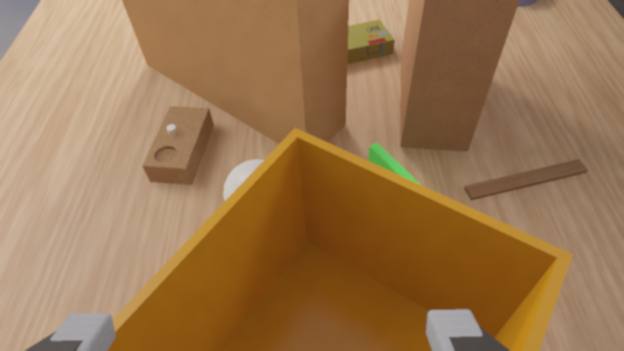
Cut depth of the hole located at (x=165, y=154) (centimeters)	0.4 cm
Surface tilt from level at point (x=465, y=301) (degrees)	90 deg
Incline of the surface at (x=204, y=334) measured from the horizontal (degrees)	90 deg
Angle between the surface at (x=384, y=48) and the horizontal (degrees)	89 deg
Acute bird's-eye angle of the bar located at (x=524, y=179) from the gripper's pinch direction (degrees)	14 deg
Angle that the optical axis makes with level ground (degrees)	51 deg
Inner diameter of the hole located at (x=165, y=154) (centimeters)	2.1 cm
